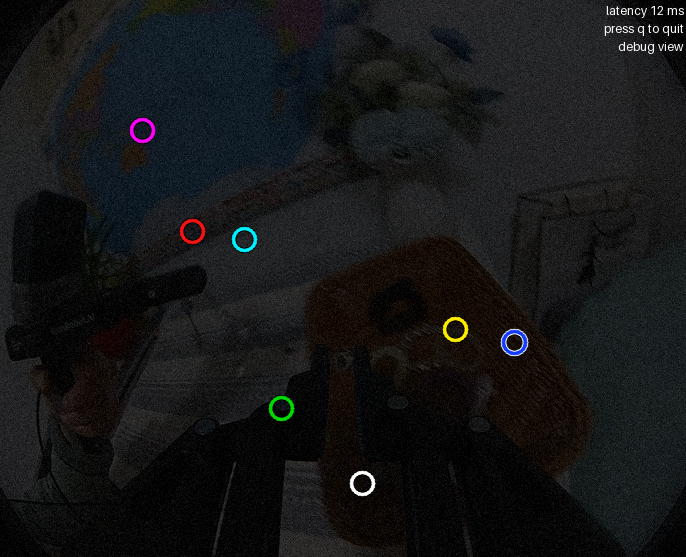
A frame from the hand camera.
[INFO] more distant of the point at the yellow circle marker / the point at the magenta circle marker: The point at the magenta circle marker
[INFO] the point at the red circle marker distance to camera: 482 millimeters
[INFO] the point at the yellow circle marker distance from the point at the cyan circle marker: 414 millimeters
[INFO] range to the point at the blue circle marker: 187 millimeters
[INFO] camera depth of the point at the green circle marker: 76 millimeters
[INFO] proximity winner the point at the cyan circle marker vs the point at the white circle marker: The point at the white circle marker
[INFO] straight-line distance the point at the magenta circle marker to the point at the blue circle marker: 657 millimeters
